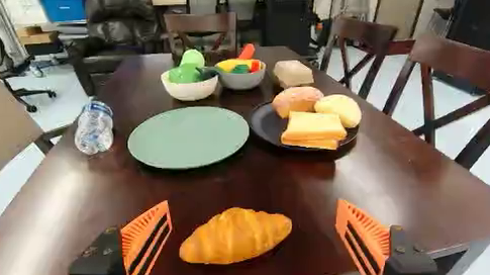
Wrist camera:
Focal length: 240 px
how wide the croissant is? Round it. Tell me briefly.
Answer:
It's about 6cm across.
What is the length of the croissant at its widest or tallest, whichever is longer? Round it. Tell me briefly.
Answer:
Looks like 12cm.
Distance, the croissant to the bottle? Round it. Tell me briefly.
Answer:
It comes to 38cm.
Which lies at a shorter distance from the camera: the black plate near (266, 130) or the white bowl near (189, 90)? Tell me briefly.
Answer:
It looks like the black plate is nearer.
